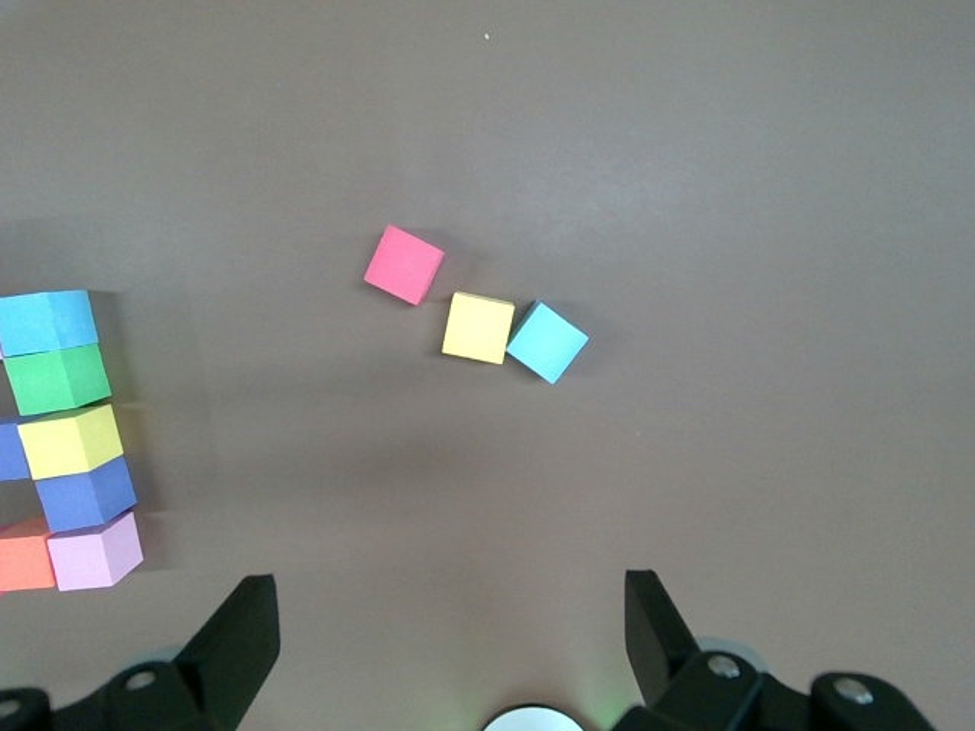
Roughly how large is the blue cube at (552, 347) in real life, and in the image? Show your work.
True size ~ 6.3 cm
Opposite edges: (520, 324), (571, 360)
Size in pixels = sqrt((571 - 520)**2 + (360 - 324)**2) = 62 px
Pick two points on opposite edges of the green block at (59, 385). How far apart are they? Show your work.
True size ~ 6.0 cm
Opposite edges: (54, 352), (63, 409)
Size in pixels = sqrt((63 - 54)**2 + (409 - 352)**2) = 58 px
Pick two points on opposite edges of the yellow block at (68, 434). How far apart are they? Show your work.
True size ~ 6.6 cm
Opposite edges: (63, 411), (78, 472)
Size in pixels = sqrt((78 - 63)**2 + (472 - 411)**2) = 63 px
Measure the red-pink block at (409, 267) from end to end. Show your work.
True size ~ 6.1 cm
Opposite edges: (374, 251), (431, 278)
Size in pixels = sqrt((431 - 374)**2 + (278 - 251)**2) = 63 px
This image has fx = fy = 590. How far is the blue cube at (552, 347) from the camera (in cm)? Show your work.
Distance = focal length * true size / size in pixels = 590 * 6.3 / 62 = 60.0 cm
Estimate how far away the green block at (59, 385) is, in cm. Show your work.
Distance = focal length * true size / size in pixels = 590 * 6.0 / 58 = 61.0 cm
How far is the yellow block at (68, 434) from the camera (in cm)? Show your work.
Distance = focal length * true size / size in pixels = 590 * 6.6 / 63 = 61.8 cm
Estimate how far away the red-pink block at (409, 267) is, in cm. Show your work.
Distance = focal length * true size / size in pixels = 590 * 6.1 / 63 = 57.1 cm
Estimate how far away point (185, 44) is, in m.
0.598
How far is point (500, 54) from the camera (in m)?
0.595
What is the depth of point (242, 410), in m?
0.665
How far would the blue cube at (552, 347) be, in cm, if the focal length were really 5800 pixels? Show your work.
Distance = focal length * true size / size in pixels = 5800 * 6.3 / 62 = 589.4 cm
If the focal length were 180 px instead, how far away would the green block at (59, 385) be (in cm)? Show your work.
Distance = focal length * true size / size in pixels = 180 * 6.0 / 58 = 18.6 cm
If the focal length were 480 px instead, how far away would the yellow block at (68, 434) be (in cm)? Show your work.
Distance = focal length * true size / size in pixels = 480 * 6.6 / 63 = 50.3 cm
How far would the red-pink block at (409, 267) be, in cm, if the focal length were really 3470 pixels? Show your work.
Distance = focal length * true size / size in pixels = 3470 * 6.1 / 63 = 336.0 cm
